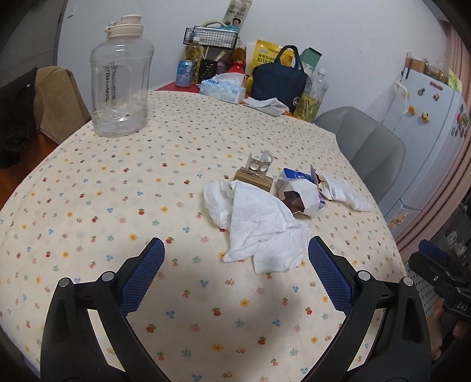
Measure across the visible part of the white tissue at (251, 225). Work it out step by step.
Physical size: about 7.3 cm
Endpoints: (238, 260), (265, 191)
Size in the image = sqrt((265 - 238)^2 + (260 - 191)^2) = 74 px
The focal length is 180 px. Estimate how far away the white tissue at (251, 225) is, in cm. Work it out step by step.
Distance from the camera = focal length * physical size / size in the image = 180 * 7.3 / 74 = 17.8 cm
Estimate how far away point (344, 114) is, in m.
0.69
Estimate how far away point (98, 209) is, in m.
0.16
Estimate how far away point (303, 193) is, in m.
0.20
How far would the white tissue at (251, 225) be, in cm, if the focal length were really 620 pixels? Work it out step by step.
Distance from the camera = focal length * physical size / size in the image = 620 * 7.3 / 74 = 61.2 cm
